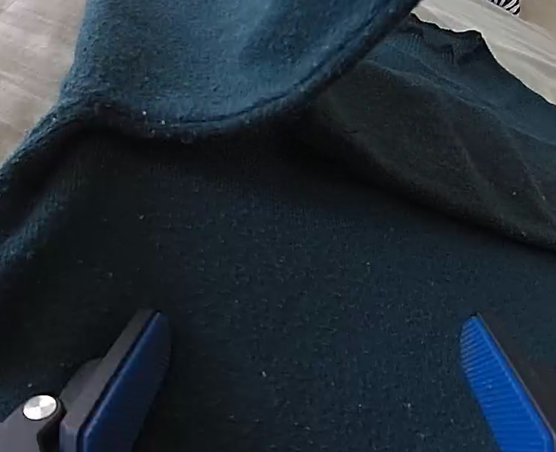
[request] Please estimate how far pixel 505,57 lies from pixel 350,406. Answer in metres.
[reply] Approx. 0.434 m
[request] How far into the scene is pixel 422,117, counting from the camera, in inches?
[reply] Approx. 8.1 in
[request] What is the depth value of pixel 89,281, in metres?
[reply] Approx. 0.107 m
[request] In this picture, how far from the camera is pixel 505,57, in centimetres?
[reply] Approx. 41.9 cm
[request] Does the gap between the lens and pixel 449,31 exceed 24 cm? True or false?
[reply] True
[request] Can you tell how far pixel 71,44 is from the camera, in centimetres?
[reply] Approx. 16.5 cm
